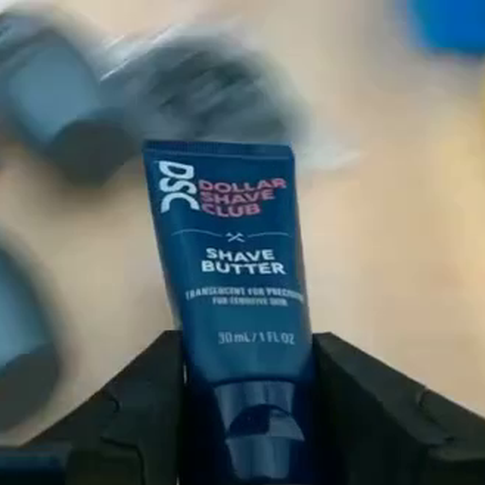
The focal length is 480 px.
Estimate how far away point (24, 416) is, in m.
0.147
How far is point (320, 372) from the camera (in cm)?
9.3
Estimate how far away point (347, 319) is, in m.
0.195
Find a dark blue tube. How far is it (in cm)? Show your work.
Position in the image: (221, 185)
Endpoints: (182, 332), (308, 318)
Apparent size = √((308 − 182)² + (332 − 318)²) = 127 px
Actual size ≈ 2.5 cm
Depth = focal length × actual size ÷ apparent size = 480 × 2.5 ÷ 127 = 9.4 cm
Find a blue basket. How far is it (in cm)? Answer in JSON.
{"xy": [457, 24], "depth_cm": 28.5}
